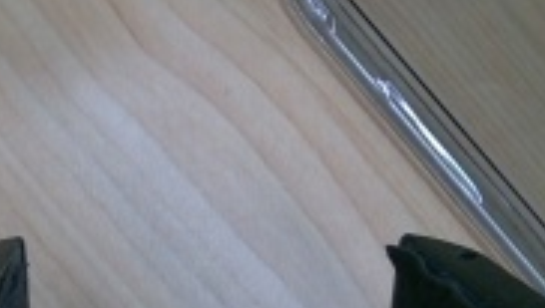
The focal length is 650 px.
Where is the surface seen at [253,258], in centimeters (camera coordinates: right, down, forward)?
(-0.5, 2.5, 15.6)

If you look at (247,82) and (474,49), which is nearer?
(247,82)

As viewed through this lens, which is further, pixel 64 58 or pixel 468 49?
pixel 468 49

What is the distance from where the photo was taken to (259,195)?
16.3cm

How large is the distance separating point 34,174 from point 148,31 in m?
0.049

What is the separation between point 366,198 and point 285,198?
0.023 meters

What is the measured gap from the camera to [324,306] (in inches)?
6.25

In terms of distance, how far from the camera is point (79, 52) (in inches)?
6.17

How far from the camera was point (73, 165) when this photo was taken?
14.5 centimetres

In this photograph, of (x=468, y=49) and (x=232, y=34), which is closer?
(x=232, y=34)

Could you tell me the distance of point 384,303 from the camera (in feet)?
0.546

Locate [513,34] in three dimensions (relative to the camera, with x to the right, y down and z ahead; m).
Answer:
(0.071, -0.035, 0.218)

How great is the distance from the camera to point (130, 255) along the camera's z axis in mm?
143

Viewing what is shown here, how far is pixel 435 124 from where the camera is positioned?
19.1cm

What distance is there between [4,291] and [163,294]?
67mm

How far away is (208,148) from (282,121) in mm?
23

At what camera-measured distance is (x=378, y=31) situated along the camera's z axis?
0.195 m

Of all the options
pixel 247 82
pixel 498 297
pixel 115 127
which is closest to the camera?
pixel 498 297

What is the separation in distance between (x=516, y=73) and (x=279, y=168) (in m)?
0.086

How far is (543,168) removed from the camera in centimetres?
20.2

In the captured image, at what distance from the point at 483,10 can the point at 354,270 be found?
0.097 metres

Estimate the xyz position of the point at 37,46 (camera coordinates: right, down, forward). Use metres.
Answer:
(-0.056, -0.026, 0.153)

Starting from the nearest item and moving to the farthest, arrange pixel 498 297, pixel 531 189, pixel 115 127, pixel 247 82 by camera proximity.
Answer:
1. pixel 498 297
2. pixel 115 127
3. pixel 247 82
4. pixel 531 189
